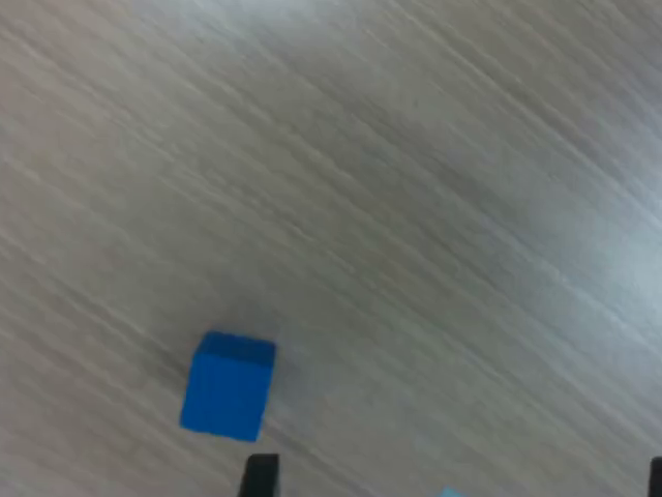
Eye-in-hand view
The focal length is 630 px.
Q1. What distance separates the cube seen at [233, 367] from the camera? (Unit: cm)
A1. I'd say 19.7 cm.

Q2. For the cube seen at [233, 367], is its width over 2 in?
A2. No.

